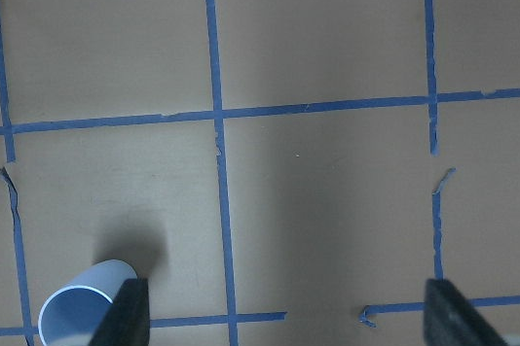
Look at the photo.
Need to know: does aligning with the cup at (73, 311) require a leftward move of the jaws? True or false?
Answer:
true
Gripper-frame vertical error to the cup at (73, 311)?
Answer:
16.7 cm down
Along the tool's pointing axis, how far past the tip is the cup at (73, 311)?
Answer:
29.5 cm
